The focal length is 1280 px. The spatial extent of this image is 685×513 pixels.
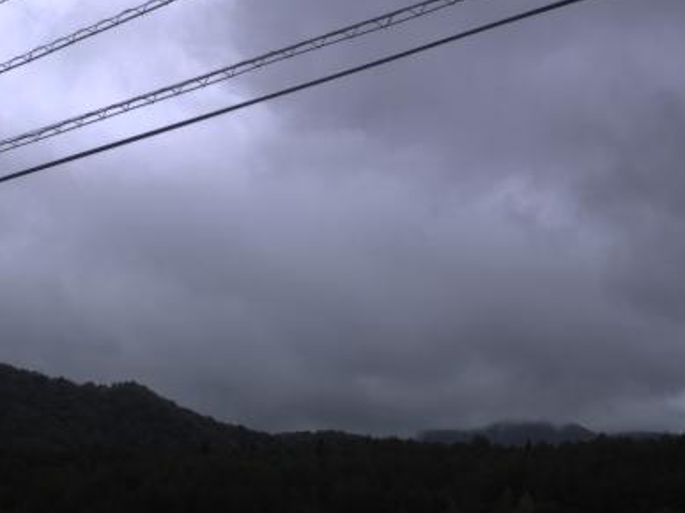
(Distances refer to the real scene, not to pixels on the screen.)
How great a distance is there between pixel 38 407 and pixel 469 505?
23.3 m

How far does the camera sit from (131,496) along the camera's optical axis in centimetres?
6421

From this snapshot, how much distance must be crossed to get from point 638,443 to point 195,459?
79.5ft

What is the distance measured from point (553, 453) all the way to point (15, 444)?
2912 centimetres

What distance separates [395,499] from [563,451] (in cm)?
971

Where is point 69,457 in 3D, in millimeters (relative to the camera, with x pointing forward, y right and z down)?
(63895, -13595, 10016)

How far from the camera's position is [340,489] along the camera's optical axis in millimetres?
70239

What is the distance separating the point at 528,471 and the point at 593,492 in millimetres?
8075

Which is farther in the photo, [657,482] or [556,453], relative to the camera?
[556,453]

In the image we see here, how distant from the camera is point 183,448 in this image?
79.6 metres

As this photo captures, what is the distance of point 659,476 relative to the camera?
194 ft

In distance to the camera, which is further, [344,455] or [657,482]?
[344,455]

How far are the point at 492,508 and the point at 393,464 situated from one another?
11.5 meters

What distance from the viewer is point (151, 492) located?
6565 cm

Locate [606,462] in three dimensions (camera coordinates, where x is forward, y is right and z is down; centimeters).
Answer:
(6422, 1313, 1027)

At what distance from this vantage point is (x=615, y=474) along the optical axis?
2458 inches

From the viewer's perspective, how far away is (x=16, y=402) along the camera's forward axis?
2525 inches

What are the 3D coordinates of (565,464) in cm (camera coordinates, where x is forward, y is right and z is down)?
(6739, 1166, 1087)

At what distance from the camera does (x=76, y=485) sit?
61758 millimetres

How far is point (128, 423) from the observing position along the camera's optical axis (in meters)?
79.5

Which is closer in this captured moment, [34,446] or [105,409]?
[34,446]
